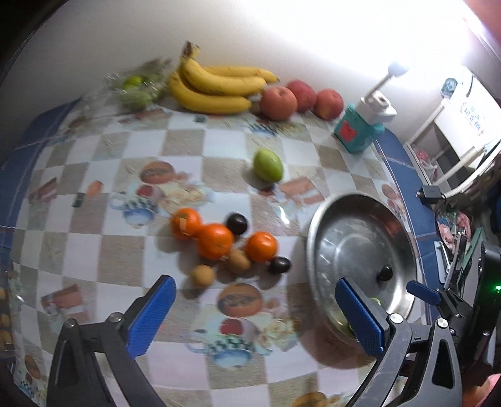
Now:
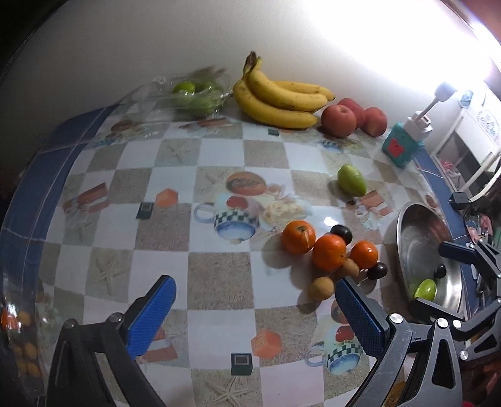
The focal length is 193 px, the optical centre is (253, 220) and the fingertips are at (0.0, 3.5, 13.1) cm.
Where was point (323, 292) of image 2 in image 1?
[199, 279]
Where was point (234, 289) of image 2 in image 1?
[129, 268]
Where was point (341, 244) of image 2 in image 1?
[222, 233]
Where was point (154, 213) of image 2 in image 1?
[84, 202]
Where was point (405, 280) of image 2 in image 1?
[313, 280]
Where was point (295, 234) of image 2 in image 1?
[176, 221]
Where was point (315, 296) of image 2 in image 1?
[193, 283]
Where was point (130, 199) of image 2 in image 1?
[70, 191]
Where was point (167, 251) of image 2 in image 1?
[89, 233]
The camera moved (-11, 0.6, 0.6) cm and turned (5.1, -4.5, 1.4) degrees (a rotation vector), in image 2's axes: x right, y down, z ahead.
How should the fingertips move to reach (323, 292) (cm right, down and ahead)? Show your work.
Match in image 1: (199, 279)
Lens distortion: too large to triangulate
Depth by eye ≈ 17.7 cm
Right of the camera ≈ 7.1 cm
Down from the camera ≈ 7.3 cm
From the fingertips = (right, down, depth) - fingertips = (7.1, 7.3, 17.7) - (0.0, 3.5, 13.1) = (7.1, 3.8, 4.6) cm
Would the fingertips close on that exact spot? no
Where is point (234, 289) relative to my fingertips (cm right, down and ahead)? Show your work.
Match in image 1: (129, 268)
Lens distortion: too large to triangulate
Depth by eye ≈ 18.6 cm
Right of the camera ≈ -1.9 cm
Down from the camera ≈ 7.0 cm
From the fingertips = (right, down, depth) - fingertips = (-1.9, 7.0, 18.6) - (0.0, 3.5, 13.1) = (-1.9, 3.5, 5.5) cm
Would the fingertips close on that exact spot? no
